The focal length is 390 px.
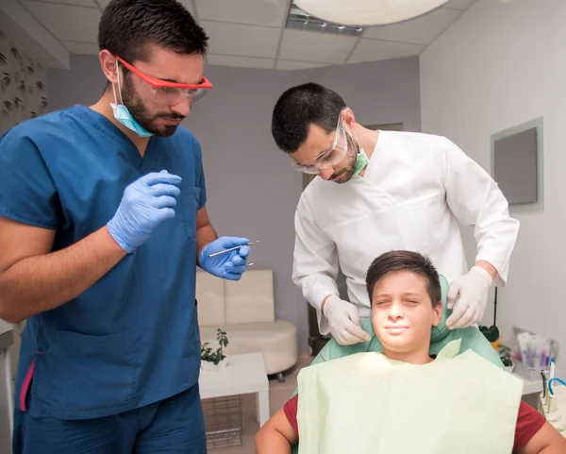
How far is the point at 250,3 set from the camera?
296cm

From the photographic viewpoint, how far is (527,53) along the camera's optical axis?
2541mm

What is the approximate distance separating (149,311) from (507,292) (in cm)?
268

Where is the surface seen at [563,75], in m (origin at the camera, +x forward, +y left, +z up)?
(2.27, -1.63, 0.88)

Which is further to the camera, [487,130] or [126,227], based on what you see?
[487,130]

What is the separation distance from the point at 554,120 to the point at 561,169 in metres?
0.31

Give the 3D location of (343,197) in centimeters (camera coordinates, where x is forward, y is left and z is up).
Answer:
(141, -22, 11)

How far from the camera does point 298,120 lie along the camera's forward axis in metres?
1.22

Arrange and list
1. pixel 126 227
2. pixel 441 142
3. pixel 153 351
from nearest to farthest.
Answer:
pixel 126 227 → pixel 153 351 → pixel 441 142

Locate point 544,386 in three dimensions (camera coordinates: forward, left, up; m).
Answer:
(1.46, -0.98, -0.60)

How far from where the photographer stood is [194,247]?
1229mm

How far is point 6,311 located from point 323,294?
2.96 ft

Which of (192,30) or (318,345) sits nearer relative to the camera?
(192,30)

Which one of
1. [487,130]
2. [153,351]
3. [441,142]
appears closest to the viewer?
[153,351]

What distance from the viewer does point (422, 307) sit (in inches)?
45.7

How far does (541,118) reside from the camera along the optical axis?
8.04 feet

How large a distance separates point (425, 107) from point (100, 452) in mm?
3936

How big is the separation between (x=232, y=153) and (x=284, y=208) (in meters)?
0.79

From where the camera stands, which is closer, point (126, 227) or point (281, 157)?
point (126, 227)

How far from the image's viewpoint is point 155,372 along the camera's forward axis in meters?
1.09

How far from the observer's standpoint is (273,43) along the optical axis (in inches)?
141

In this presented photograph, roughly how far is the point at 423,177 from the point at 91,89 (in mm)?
3662

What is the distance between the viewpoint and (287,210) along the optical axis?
416cm
